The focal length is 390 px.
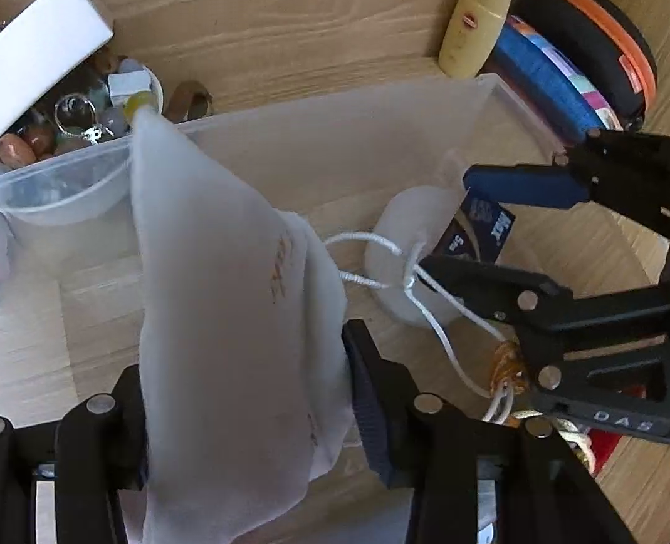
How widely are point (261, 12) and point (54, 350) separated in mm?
229

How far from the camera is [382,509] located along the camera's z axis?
0.479 ft

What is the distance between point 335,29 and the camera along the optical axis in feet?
0.80

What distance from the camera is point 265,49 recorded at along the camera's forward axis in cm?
22.7

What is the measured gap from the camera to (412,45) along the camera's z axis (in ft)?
0.97

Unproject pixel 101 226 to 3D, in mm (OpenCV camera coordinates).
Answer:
(-103, -19, 148)

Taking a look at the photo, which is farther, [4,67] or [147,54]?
[147,54]

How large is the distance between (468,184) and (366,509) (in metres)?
0.15

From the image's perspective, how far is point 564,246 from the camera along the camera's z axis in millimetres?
243

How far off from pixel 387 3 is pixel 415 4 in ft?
0.11

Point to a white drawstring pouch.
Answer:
(231,330)

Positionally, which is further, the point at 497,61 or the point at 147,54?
the point at 497,61

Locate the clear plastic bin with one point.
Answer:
(18, 330)

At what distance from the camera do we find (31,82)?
0.10m

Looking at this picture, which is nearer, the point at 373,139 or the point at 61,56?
the point at 61,56

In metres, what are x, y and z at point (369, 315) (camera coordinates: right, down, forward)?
(0.017, 0.021, 0.185)

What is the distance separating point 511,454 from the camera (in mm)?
73

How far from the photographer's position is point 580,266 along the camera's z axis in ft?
0.79

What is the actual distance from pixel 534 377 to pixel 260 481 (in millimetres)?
79
